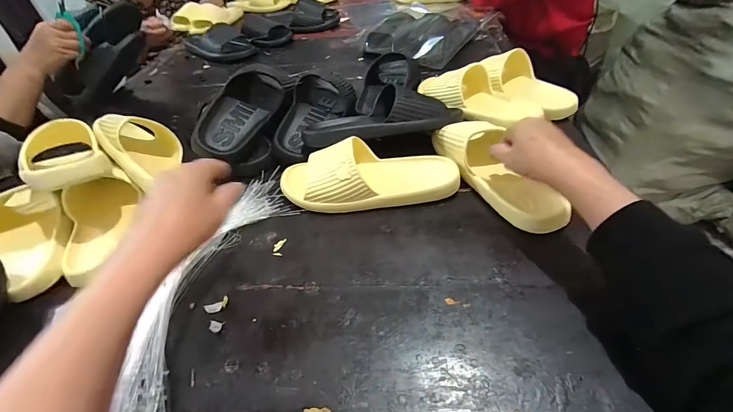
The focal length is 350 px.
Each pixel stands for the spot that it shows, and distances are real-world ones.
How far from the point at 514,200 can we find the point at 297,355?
32.5 centimetres

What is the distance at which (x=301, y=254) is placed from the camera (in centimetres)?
42.9

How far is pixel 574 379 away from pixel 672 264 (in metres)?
0.126

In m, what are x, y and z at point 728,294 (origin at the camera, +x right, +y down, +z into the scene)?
(0.255, 0.062, 0.243)

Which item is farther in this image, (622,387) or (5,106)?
(5,106)

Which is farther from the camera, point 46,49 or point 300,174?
point 46,49

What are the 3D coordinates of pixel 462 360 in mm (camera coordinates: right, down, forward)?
(90, 144, 323)

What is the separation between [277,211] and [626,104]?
1.608m

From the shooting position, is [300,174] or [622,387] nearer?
[622,387]

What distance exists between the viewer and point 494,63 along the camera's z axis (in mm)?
674

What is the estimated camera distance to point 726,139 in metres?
1.298

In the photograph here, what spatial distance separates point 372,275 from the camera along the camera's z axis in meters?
0.399

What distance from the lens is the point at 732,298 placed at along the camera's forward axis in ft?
0.792

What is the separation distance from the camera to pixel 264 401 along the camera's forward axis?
311mm

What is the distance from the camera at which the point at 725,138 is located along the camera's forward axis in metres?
1.298

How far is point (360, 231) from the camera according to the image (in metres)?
0.447

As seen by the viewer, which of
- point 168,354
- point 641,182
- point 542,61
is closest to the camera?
point 168,354

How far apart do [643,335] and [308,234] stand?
1.161ft

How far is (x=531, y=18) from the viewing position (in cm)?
121.4

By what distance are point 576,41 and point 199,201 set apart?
4.707ft

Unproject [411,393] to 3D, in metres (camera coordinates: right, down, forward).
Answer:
(0.040, 0.166, 0.307)

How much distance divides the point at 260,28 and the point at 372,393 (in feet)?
3.373

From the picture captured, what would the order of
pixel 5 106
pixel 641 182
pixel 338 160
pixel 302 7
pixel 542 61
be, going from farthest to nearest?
pixel 641 182, pixel 542 61, pixel 302 7, pixel 5 106, pixel 338 160
